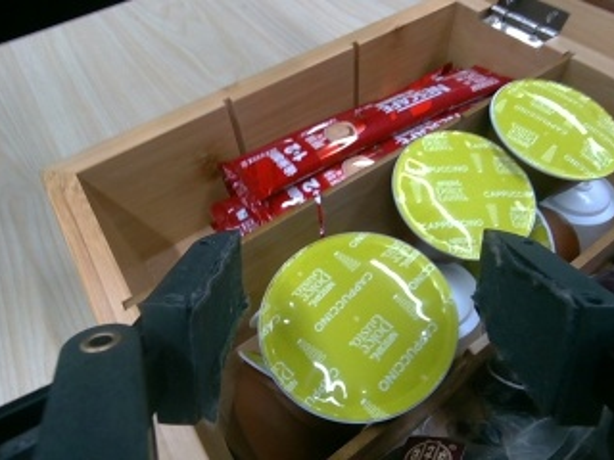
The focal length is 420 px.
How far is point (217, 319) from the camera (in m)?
0.078
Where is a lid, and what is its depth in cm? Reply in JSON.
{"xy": [359, 311], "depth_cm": 11.1}
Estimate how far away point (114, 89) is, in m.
0.320
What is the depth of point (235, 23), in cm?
36.6
